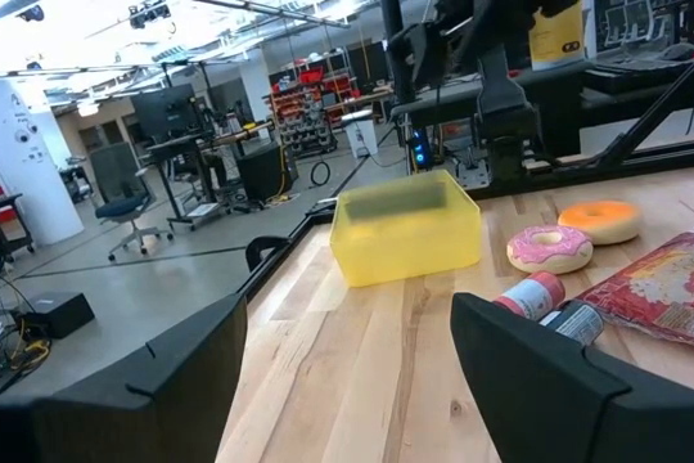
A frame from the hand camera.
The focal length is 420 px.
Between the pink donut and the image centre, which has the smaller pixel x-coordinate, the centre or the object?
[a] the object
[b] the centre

[b]

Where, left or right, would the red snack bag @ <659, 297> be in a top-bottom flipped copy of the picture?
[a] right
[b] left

[a]

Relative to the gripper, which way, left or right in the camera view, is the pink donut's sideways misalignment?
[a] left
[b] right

[b]

